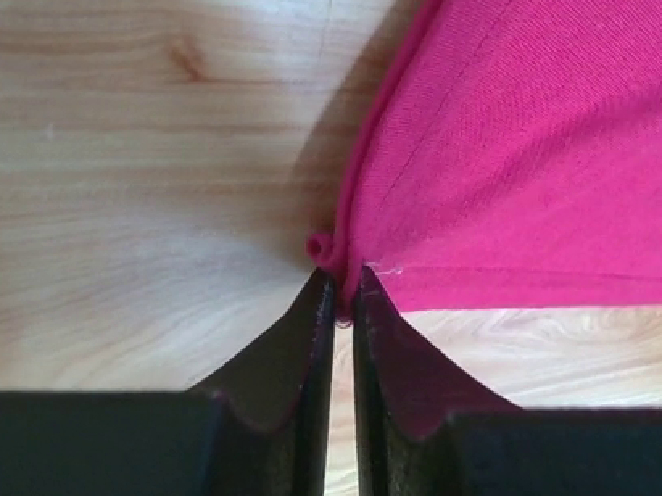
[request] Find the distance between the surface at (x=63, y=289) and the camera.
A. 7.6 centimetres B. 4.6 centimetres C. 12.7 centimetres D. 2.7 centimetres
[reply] C
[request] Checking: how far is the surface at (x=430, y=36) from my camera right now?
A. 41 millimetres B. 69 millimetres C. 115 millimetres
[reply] C
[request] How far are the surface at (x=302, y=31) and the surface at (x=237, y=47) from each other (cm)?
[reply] 1.1 centimetres
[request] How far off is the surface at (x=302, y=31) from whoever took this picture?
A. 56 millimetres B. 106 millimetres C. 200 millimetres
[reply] B
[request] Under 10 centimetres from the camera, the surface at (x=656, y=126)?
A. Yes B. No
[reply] B
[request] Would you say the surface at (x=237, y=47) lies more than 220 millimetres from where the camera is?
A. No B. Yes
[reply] A
